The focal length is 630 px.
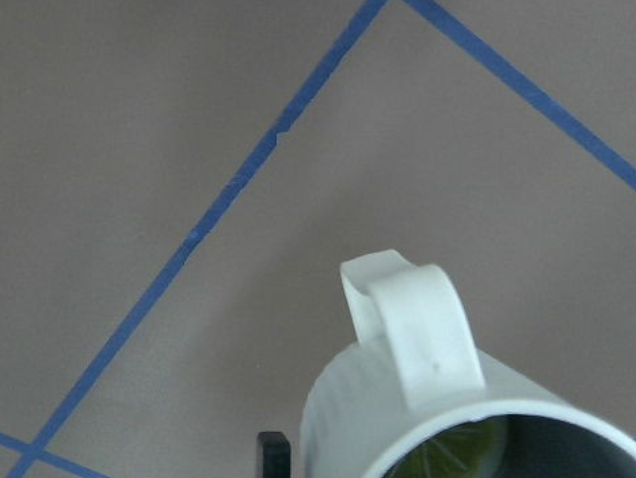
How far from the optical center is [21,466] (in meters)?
0.45

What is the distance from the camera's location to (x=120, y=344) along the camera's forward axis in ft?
1.34

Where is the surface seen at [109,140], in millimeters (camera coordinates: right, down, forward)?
(-116, -55, 343)

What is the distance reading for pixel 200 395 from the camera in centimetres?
43.9

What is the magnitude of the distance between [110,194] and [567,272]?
0.30m

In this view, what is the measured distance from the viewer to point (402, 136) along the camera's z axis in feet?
1.21

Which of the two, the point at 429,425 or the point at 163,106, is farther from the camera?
the point at 163,106

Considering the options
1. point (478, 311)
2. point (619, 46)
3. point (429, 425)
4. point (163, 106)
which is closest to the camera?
point (429, 425)

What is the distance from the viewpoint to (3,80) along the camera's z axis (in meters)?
0.32

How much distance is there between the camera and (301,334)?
42.7 cm

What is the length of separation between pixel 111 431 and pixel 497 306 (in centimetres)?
28.1

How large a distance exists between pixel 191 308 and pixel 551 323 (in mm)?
248

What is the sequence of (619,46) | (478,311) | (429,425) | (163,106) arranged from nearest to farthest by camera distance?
(429,425), (163,106), (619,46), (478,311)

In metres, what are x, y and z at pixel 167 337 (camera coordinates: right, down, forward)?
(-0.099, 0.064, 0.412)

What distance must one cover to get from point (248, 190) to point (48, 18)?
14.2 centimetres

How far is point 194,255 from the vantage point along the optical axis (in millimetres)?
386

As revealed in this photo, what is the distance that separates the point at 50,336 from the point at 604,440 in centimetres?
33.6

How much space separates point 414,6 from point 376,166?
9.2 cm

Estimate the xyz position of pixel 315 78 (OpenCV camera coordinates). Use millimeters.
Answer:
(-1, -89, 345)

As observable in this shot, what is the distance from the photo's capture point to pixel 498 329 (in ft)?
1.47

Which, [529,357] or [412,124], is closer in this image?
[412,124]

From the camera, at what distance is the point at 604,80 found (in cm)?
37.1
